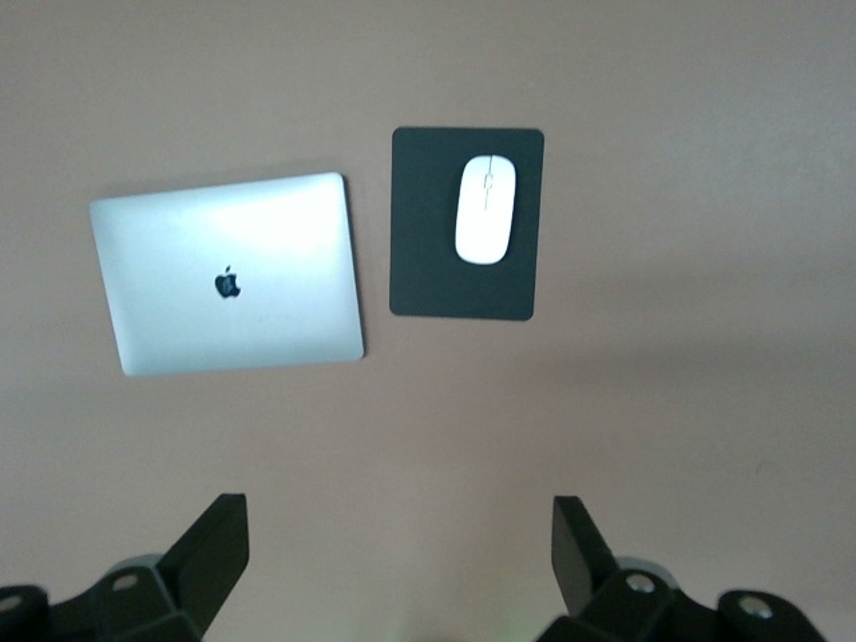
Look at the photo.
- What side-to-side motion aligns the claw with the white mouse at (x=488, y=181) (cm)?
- right 6.9 cm
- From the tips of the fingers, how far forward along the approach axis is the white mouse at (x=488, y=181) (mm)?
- approximately 400 mm
